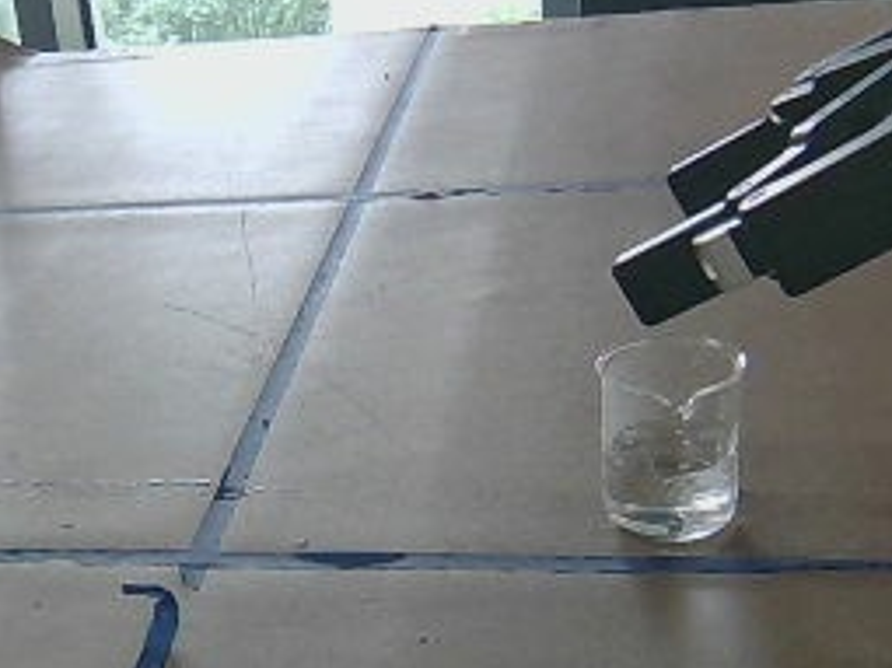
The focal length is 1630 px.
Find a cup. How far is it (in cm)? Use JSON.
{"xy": [666, 386], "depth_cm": 56.7}
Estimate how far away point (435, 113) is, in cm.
105.6
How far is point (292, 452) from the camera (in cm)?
66.1
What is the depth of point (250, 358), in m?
0.751
